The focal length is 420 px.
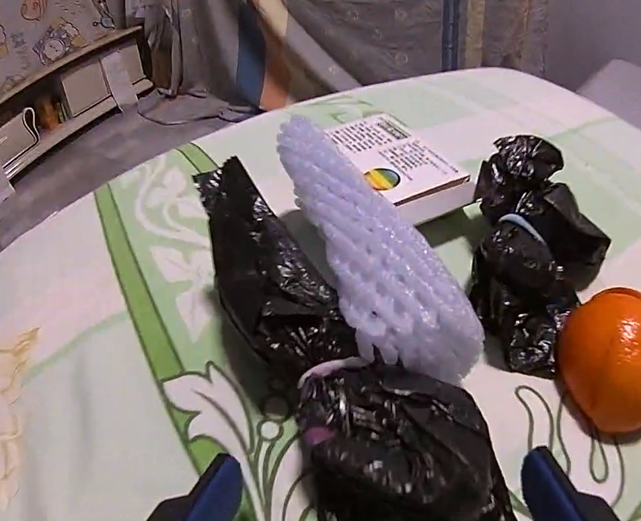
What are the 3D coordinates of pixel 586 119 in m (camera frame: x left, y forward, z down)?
(-0.273, 0.362, -0.169)

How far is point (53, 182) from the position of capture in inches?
65.10

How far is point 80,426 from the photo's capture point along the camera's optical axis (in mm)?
156

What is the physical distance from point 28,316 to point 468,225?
27.7 centimetres

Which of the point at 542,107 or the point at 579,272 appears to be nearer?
the point at 579,272

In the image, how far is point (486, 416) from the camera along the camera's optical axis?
5.86 inches

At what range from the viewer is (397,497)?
3.78 inches

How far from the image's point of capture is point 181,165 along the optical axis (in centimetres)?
31.3

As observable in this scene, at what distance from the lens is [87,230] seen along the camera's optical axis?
267 millimetres

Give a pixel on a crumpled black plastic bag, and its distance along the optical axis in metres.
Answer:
(407,461), 0.102 metres

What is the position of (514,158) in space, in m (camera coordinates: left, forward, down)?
(-0.101, 0.202, -0.059)

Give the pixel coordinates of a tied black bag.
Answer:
(527,252)

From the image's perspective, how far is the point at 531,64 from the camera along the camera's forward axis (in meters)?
1.11

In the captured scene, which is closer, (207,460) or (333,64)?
(207,460)

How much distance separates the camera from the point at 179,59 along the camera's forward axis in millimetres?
1941

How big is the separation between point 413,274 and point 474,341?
31mm

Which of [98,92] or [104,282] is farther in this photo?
[98,92]

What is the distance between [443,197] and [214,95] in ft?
6.64

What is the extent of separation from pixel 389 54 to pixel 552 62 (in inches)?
29.34

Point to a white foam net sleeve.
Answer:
[381, 252]

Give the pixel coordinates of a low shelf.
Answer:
(9, 118)

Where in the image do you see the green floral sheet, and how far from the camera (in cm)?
(77,327), 20.0 cm

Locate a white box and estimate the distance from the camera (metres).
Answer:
(407, 165), 0.237 metres
